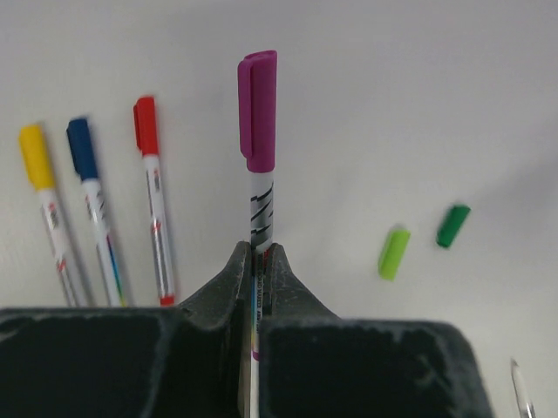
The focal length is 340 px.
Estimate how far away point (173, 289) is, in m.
0.23
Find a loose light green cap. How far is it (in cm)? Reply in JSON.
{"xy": [394, 252], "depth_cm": 26.6}
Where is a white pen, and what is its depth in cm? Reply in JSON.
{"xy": [261, 202], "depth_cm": 13.1}
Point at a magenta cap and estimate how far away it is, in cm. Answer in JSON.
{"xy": [257, 109], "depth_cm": 11.5}
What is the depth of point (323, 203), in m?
0.26
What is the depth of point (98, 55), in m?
0.23
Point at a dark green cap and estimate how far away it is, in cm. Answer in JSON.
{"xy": [452, 225], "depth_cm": 28.5}
